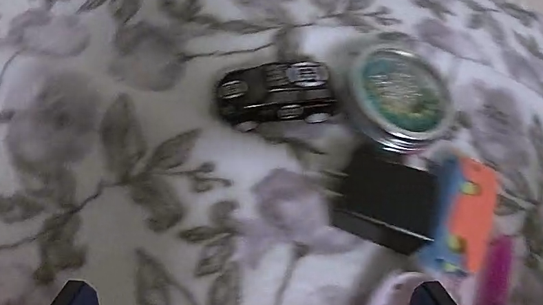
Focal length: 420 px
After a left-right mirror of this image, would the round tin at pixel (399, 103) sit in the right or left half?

Left

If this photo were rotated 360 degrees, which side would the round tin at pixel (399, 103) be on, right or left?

Right

